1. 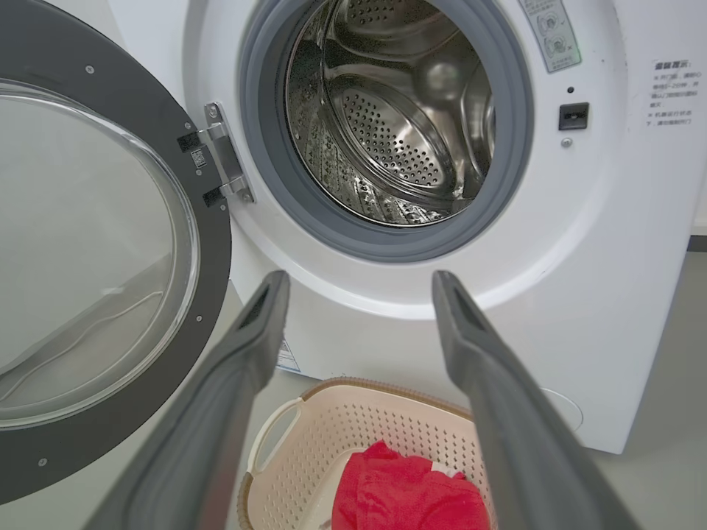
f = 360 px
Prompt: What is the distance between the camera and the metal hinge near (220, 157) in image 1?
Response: 50.4 centimeters

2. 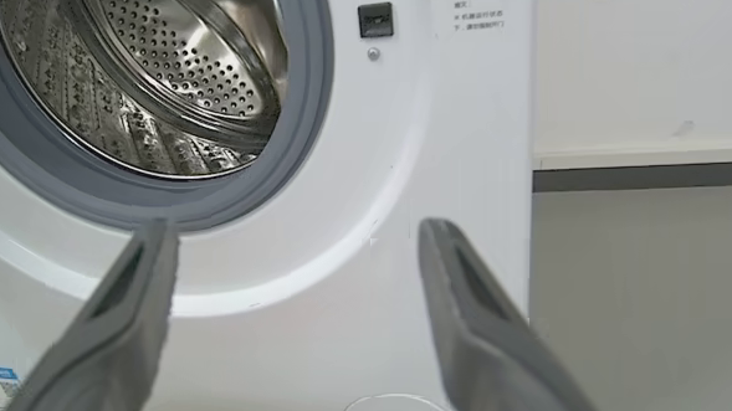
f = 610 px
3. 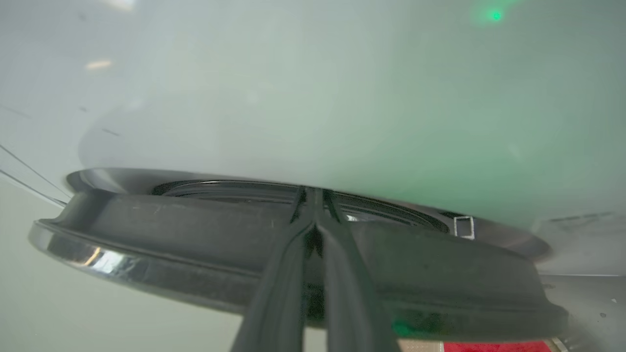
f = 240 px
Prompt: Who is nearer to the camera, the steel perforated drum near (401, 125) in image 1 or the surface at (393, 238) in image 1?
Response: the surface at (393, 238) in image 1

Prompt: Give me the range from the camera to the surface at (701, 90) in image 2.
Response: 100.4 centimeters

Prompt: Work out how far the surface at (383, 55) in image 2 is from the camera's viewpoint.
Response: 42.8 centimeters

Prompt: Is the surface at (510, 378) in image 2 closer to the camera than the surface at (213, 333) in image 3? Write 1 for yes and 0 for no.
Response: 1

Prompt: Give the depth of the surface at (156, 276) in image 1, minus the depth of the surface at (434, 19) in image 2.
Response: 6.5 centimeters

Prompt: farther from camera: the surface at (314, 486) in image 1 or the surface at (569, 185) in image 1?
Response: the surface at (314, 486) in image 1

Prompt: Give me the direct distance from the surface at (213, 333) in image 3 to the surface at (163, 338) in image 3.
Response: 8.4 centimeters

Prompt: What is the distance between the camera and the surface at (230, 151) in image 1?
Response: 49.8 centimeters

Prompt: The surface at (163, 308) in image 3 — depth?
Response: 40.6 centimeters

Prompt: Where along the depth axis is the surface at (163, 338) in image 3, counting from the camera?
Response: 40.0 centimeters

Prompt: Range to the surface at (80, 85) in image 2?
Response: 78.0 centimeters

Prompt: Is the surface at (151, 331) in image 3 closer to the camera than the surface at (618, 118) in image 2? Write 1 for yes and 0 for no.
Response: 1

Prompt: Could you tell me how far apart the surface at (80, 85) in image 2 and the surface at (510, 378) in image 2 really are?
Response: 82.6 centimeters

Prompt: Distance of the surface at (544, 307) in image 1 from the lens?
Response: 40.8 centimeters

